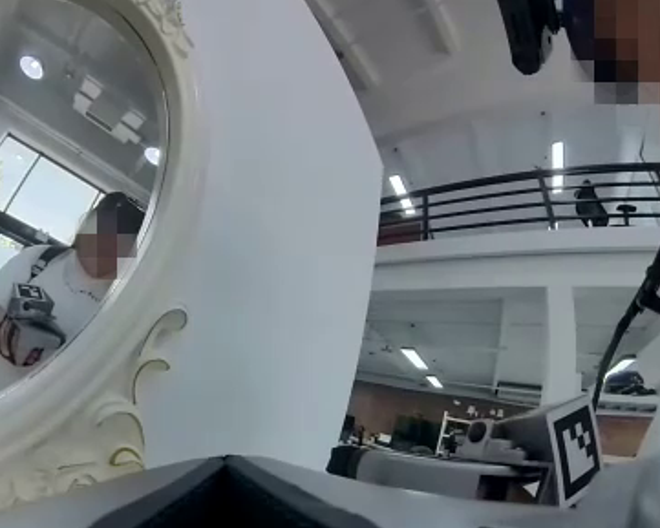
Query: Estimate depth: the surface at column 384, row 258. Answer in a sentence.
Result: The surface at column 384, row 258 sits 3151 mm from the camera.
Query: Estimate the distance from the camera to the surface at column 333, row 84. Answer in a sentence.
Result: The surface at column 333, row 84 sits 840 mm from the camera.
Query: In the actual world, the surface at column 384, row 258 is how far from the surface at column 333, row 84? Answer in a sentence.
Result: From the surface at column 384, row 258 to the surface at column 333, row 84 it is 2427 mm.
Query: hey which is further back, the surface at column 361, row 280 or the surface at column 121, row 324
Answer in a sentence.
Result: Comparing the surface at column 121, row 324 and the surface at column 361, row 280, the more distant object is the surface at column 361, row 280.
Query: Which of the two, the surface at column 233, row 315 or the surface at column 421, row 218, is further from the camera? Answer in a sentence.
Result: Measured from the camera, the farther of the surface at column 233, row 315 and the surface at column 421, row 218 is the surface at column 421, row 218.
Query: Give the depth of the surface at column 94, row 216 relative to the camera. Answer in a sentence.
Result: The range from the camera to the surface at column 94, row 216 is 227 mm.
Query: If you measured straight from the surface at column 121, row 324 to the surface at column 361, row 280 with a ruler, what would you get? Answer in a sentence.
Result: The surface at column 121, row 324 and the surface at column 361, row 280 sit about 692 mm from each other.
